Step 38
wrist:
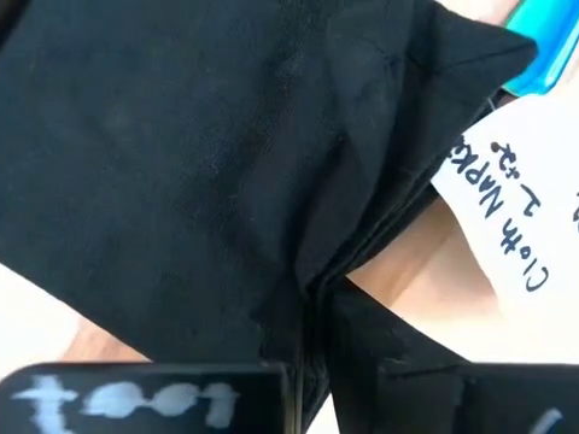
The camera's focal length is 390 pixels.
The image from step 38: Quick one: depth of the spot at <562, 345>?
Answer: 11.2 centimetres
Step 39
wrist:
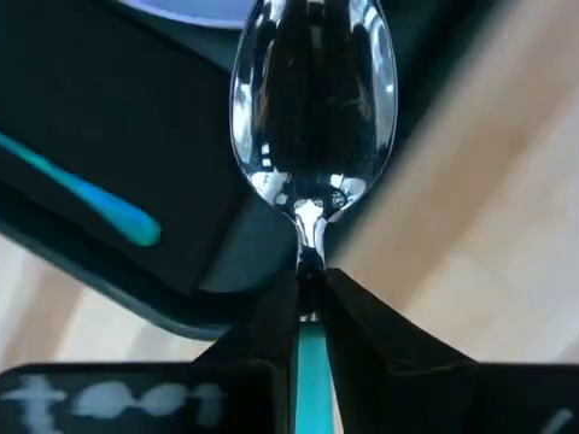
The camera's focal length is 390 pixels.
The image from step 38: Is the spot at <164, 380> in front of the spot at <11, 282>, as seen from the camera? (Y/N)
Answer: Y
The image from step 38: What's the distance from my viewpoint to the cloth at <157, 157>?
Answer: 11.7 centimetres
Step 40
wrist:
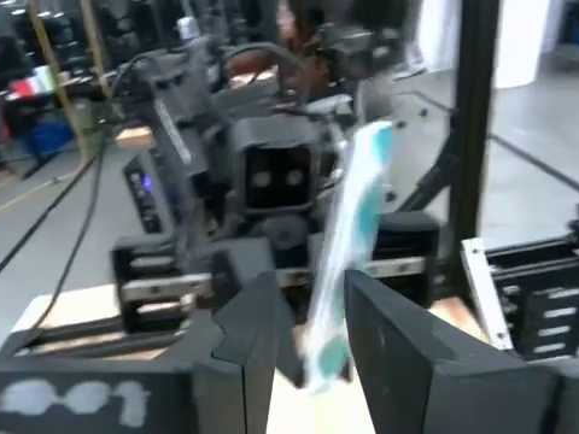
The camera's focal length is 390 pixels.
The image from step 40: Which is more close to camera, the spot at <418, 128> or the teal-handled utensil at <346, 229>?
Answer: The teal-handled utensil at <346, 229>
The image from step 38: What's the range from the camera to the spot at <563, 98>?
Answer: 10.8 centimetres
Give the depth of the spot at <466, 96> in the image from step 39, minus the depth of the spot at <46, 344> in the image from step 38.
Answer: 7.5 centimetres
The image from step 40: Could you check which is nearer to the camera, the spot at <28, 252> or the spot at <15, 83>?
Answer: The spot at <28, 252>
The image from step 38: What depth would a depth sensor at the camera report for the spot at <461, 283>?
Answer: 11.4 centimetres
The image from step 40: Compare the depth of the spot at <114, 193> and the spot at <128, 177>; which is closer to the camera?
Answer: The spot at <128, 177>
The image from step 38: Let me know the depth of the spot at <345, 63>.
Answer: 11.4 centimetres
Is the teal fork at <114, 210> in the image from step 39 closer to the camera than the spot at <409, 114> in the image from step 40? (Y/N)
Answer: Y
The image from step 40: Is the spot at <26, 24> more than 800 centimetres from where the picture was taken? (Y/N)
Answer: N
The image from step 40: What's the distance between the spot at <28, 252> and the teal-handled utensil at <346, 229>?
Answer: 301.1 centimetres
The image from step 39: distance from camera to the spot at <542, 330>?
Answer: 22.7 centimetres
